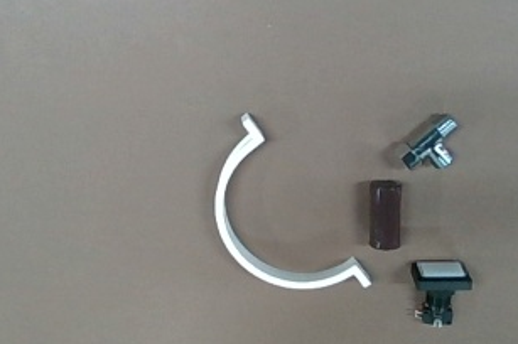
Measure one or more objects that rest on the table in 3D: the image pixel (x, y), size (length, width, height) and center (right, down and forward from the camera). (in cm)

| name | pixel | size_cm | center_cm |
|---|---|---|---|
| black plastic part | [439, 292] | [6.6, 5.0, 3.4] | [17.1, 11.5, 63.6] |
| white curved plastic part | [350, 268] | [19.5, 9.3, 2.0] | [1.2, 5.0, 63.1] |

